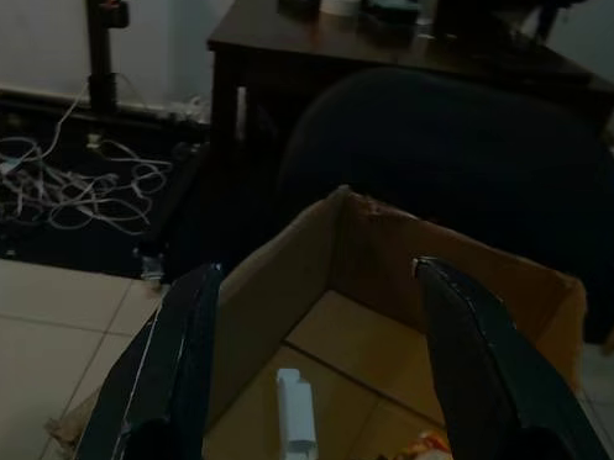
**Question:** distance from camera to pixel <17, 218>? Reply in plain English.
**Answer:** About 128.8 cm from the camera.

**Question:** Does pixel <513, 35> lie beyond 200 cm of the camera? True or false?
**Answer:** false

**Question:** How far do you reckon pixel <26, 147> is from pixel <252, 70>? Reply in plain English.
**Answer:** Straight line: 111.9 cm.

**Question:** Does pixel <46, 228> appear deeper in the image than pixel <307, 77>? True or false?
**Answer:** true

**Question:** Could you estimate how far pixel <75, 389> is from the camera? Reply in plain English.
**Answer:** 95.8 cm, roughly.

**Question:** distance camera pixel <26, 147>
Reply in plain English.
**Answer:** Roughly 155.4 cm from the viewpoint.

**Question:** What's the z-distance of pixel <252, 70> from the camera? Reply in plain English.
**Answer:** Depth: 78.5 cm.

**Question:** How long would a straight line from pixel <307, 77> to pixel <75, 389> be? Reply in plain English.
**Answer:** They're about 72.5 cm apart.

